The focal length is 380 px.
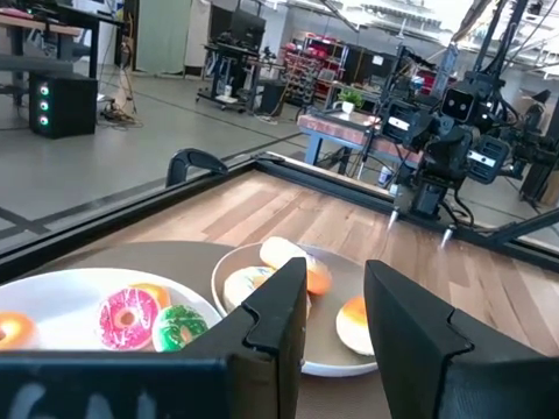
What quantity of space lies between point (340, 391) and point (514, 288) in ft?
1.381

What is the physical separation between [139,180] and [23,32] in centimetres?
196.7

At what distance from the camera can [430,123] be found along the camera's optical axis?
21.78 inches

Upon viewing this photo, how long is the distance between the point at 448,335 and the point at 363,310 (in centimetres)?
30.0

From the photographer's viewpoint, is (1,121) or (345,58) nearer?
(1,121)

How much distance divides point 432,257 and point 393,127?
0.226 m

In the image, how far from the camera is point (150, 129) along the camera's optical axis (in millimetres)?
4566

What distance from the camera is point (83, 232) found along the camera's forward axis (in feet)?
1.423

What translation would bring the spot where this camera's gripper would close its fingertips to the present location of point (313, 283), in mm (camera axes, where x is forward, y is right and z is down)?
(258, 15, 52)

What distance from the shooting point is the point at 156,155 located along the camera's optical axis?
12.383 ft

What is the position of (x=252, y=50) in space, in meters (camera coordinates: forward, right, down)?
(5.705, -0.396, -2.376)

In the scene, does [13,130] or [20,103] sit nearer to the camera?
[13,130]

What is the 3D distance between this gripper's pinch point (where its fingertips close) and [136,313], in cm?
23.4

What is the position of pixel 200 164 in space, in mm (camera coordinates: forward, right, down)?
(699, -141, -81)

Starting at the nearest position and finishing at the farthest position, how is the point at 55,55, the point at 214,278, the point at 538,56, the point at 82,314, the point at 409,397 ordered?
the point at 409,397
the point at 82,314
the point at 214,278
the point at 55,55
the point at 538,56

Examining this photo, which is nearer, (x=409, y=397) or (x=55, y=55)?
(x=409, y=397)

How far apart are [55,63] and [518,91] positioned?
5522 mm

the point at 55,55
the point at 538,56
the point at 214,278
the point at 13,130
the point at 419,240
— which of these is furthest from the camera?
the point at 538,56

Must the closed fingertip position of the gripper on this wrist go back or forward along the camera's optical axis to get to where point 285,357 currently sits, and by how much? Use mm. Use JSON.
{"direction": "back", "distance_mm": 44}

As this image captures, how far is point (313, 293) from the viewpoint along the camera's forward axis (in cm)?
38.3

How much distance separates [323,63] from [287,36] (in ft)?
2.334

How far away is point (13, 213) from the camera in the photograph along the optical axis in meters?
2.260

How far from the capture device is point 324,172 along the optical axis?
89.7 cm

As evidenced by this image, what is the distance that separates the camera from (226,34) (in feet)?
18.619

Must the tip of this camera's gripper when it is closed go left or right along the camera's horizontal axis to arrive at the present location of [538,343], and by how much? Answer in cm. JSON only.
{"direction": "right", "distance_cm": 30.3}

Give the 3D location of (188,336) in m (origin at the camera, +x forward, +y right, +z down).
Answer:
(0.272, -0.064, 0.091)

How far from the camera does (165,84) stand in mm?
6527
